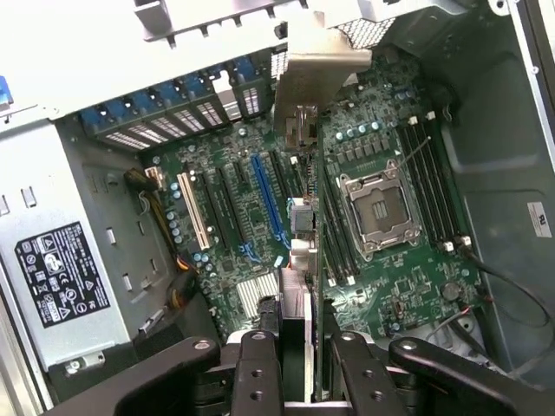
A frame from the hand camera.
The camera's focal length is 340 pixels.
how wide would u say the label at x=61, y=273 is
Answer in centimetres. A rough figure will do.

5cm

I want to know how far the label at x=61, y=273 is from the camera. Answer in centimetres. A rough figure will do.

24cm

